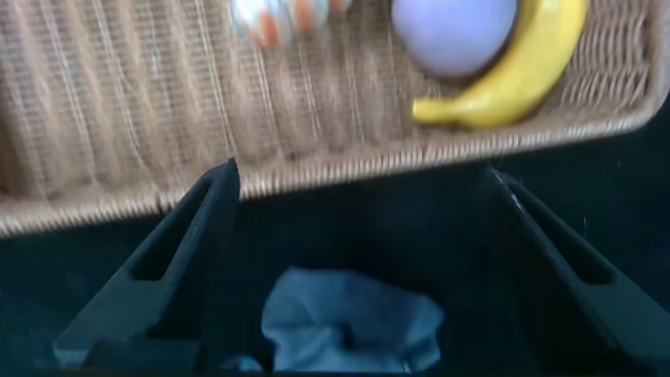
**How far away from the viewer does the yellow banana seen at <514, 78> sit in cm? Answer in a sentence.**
It's 19.9 cm away.

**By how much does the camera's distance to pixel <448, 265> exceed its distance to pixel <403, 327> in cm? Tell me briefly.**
3.3 cm more distance.

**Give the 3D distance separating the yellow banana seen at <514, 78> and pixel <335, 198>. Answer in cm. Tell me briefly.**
Roughly 13.2 cm in a straight line.

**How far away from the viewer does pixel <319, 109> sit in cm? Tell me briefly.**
Approximately 22.0 cm.

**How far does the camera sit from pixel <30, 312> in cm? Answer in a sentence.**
Pixel <30, 312> sits about 22.6 cm away.

